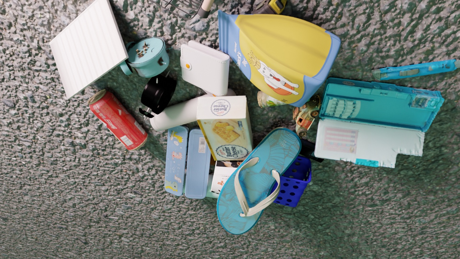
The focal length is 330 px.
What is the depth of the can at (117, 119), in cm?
84.9
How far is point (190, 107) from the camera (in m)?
0.76
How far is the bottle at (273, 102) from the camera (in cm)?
71.9
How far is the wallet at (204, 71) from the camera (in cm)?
70.2
